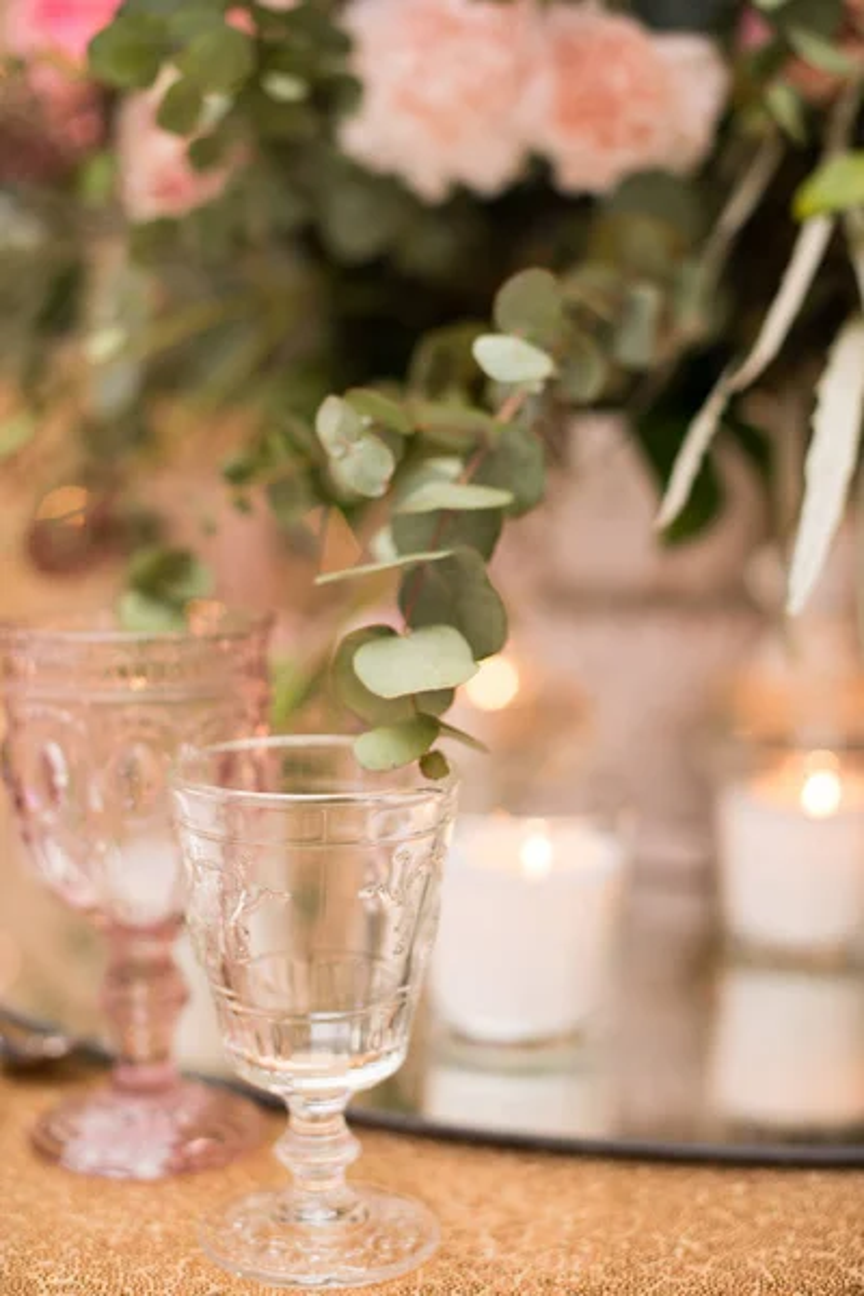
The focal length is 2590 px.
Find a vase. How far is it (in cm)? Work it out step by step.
Pixel: (636, 638)
Endpoints: (610, 413), (666, 880)
Size in pixels = √((666 − 610)² + (880 − 413)²) = 470 px
Actual size ≈ 22.5 cm
Distance from the camera = focal length × actual size / size in pixels = 2590 × 22.5 / 470 = 124.0 cm
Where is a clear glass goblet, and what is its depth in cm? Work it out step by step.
Pixel: (312, 979)
Endpoints: (303, 737), (325, 1286)
Size in pixels = √((325 − 303)² + (1286 − 737)²) = 549 px
Actual size ≈ 16.0 cm
Distance from the camera = focal length × actual size / size in pixels = 2590 × 16.0 / 549 = 75.5 cm
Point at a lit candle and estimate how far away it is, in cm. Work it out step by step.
Pixel: (525, 927)
Endpoints: (495, 1042), (556, 819)
Size in pixels = √((556 − 495)² + (1042 − 819)²) = 231 px
Actual size ≈ 8.5 cm
Distance from the camera = focal length × actual size / size in pixels = 2590 × 8.5 / 231 = 95.3 cm
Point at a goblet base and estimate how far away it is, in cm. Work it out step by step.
Pixel: (325, 1245)
Endpoints: (201, 1243), (437, 1238)
Size in pixels = √((437 − 201)² + (1243 − 1238)²) = 236 px
Actual size ≈ 6.9 cm
Distance from the camera = focal length × actual size / size in pixels = 2590 × 6.9 / 236 = 75.7 cm
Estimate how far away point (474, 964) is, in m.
0.96
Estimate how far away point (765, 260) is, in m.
0.99
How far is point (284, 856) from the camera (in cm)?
73.7
